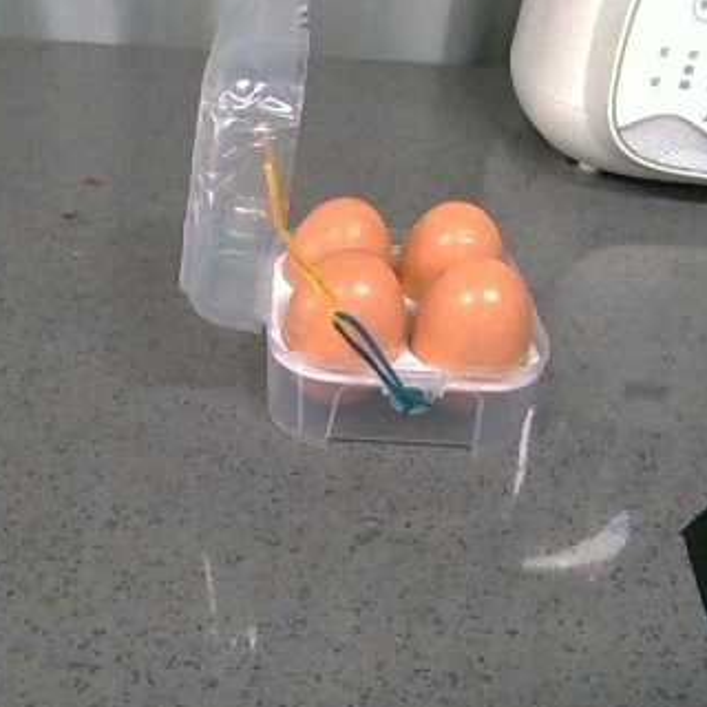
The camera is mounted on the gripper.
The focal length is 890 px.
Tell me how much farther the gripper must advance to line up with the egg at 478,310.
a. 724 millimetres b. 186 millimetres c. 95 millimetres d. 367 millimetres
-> b. 186 millimetres
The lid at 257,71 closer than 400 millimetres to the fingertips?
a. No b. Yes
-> b. Yes
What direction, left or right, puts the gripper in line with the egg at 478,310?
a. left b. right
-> b. right
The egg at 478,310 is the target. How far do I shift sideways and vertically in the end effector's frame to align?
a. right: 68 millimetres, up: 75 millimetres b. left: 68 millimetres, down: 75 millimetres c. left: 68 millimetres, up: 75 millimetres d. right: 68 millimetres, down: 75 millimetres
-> d. right: 68 millimetres, down: 75 millimetres
